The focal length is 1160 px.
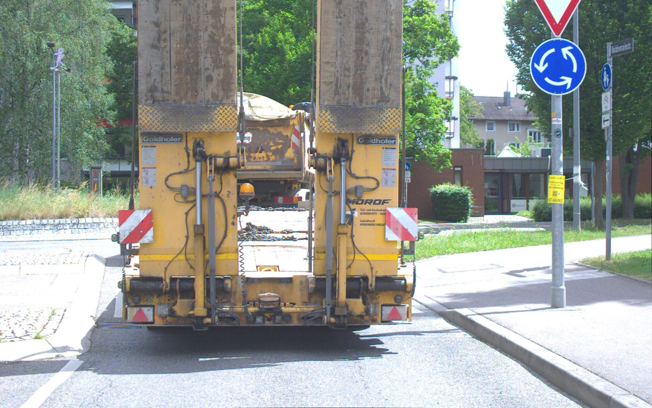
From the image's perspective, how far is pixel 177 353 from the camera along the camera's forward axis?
412 inches

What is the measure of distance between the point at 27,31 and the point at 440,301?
42.2 metres

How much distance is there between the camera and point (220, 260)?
9662mm

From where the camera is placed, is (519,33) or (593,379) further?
(519,33)

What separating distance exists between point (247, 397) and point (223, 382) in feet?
2.29

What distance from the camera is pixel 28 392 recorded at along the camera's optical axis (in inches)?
336

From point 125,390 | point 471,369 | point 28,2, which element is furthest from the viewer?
point 28,2

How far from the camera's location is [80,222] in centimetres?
3050

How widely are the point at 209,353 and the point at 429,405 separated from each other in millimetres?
2822

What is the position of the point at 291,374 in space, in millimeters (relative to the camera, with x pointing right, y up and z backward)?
(-258, -1401, -9413)

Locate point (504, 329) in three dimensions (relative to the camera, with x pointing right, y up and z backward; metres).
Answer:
(1.71, -1.22, -11.03)

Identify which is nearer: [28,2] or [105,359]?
[105,359]

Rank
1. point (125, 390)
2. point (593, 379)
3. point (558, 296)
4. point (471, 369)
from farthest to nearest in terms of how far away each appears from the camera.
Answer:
point (558, 296) > point (471, 369) > point (125, 390) > point (593, 379)

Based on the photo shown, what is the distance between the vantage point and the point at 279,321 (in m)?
10.0

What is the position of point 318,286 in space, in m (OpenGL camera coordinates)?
(-0.04, -0.73, -9.89)

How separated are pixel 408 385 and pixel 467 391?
1.70 feet

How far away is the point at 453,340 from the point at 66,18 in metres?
46.5

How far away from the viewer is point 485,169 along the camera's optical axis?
6255 cm

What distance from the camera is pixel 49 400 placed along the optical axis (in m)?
8.21

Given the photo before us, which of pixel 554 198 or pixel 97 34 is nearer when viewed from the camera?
pixel 97 34

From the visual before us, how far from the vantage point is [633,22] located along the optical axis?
30002 mm

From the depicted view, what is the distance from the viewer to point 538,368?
30.6 ft

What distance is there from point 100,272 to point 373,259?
381 inches
